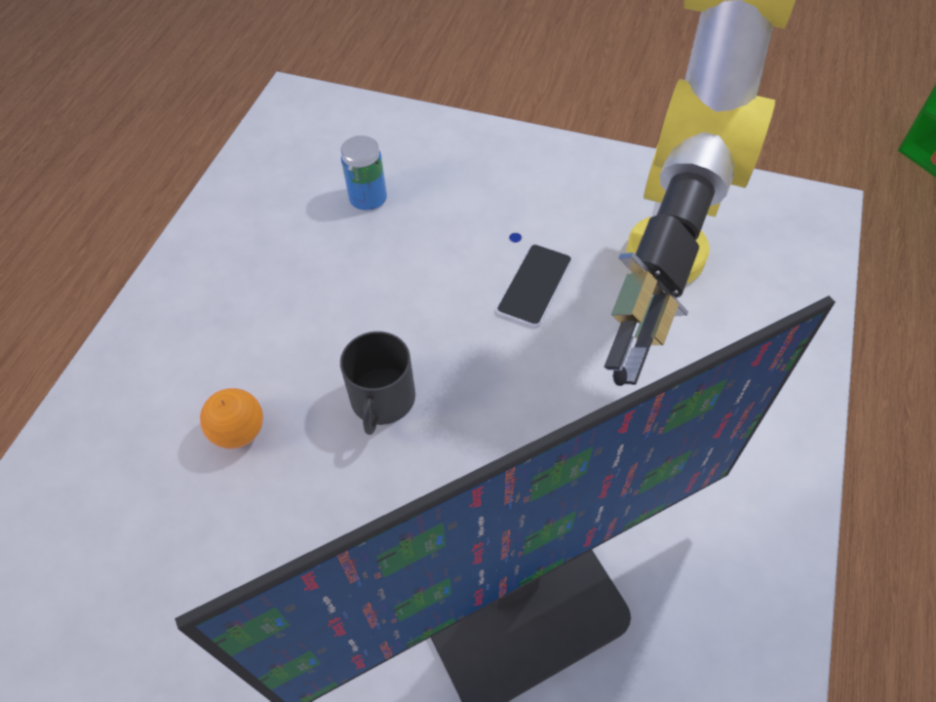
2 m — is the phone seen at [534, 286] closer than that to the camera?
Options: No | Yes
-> Yes
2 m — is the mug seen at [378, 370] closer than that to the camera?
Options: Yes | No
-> Yes
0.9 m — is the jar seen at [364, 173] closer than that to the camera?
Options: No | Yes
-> No
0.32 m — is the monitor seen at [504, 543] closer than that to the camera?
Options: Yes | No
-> No
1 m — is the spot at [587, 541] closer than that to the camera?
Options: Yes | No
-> Yes
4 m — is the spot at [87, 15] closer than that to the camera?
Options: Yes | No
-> Yes
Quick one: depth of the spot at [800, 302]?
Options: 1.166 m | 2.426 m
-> 1.166 m
